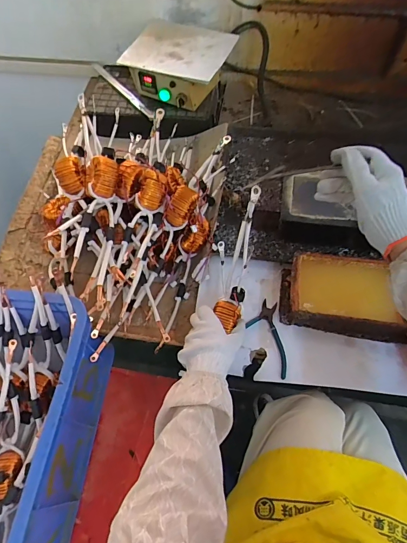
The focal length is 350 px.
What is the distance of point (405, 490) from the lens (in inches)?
22.42

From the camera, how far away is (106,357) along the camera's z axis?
70.6 centimetres

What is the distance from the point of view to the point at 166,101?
0.955 m

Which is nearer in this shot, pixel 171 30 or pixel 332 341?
pixel 332 341

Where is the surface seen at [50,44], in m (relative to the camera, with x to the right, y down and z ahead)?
(-0.475, -0.701, 1.103)

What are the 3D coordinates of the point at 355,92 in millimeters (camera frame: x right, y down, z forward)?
(450, -526, 1048)

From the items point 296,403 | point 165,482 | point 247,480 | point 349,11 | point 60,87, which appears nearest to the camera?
point 165,482

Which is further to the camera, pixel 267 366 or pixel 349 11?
pixel 349 11

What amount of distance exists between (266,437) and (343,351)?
0.213 metres

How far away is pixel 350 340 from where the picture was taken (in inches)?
25.16

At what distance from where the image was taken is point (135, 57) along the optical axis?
0.919m

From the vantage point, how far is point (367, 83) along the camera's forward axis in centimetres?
104.5

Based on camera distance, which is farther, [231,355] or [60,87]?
[60,87]

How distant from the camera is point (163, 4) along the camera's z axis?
976 millimetres

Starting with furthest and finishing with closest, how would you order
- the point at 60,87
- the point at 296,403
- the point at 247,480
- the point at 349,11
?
1. the point at 60,87
2. the point at 349,11
3. the point at 296,403
4. the point at 247,480

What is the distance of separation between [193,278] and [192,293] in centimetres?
3.2

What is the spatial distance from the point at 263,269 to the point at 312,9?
72.5cm

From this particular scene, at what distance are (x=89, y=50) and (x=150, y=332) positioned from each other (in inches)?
36.51

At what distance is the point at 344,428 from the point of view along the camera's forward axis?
628 millimetres

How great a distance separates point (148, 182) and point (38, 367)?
406 mm

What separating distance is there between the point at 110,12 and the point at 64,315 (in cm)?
89.9

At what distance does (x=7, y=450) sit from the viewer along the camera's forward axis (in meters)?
0.594

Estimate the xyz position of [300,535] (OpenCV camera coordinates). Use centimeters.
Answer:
(13.6, 37.2, 48.2)
